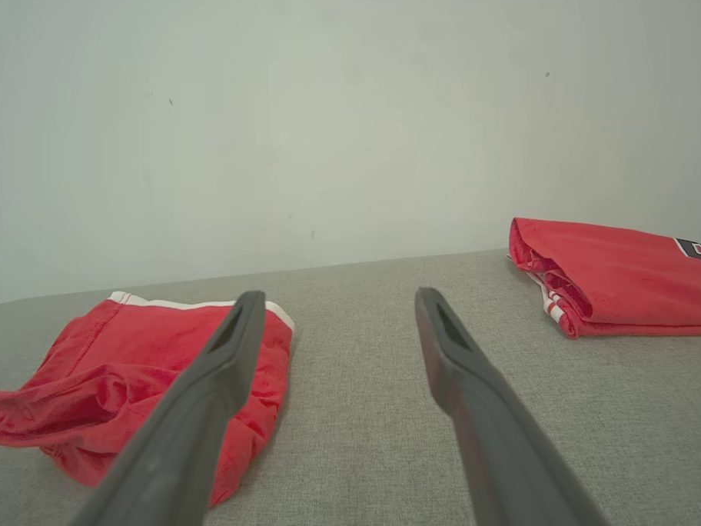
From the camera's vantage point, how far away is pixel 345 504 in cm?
19.7

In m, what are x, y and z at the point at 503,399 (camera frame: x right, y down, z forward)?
(0.030, 0.026, 0.070)

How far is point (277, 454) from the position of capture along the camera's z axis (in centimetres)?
22.9

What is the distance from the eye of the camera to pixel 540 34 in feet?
1.774

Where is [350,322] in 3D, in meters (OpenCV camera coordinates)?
(0.001, 0.056, 0.353)

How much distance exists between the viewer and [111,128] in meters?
0.647

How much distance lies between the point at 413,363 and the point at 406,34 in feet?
1.597

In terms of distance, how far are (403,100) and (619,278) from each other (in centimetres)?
40.7

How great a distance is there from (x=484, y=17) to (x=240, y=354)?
620 mm

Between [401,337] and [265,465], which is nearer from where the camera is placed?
[265,465]

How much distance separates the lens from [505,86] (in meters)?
0.569

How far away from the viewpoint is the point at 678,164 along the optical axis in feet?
1.899

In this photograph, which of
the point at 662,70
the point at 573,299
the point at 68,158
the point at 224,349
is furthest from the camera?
the point at 68,158

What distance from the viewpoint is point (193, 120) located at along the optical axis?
2.061 feet

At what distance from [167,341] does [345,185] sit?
43.6 cm

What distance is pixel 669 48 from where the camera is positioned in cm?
52.8

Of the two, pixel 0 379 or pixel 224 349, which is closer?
pixel 224 349

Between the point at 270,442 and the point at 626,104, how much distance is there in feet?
2.184

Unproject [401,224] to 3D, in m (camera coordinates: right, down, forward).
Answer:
(0.090, -0.065, 0.656)

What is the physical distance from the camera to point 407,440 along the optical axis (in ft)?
0.746

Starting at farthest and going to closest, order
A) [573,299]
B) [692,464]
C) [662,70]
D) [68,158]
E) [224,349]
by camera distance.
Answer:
[68,158] > [662,70] > [573,299] > [692,464] > [224,349]

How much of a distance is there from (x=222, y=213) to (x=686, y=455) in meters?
0.669

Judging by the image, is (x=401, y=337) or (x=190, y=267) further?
(x=190, y=267)
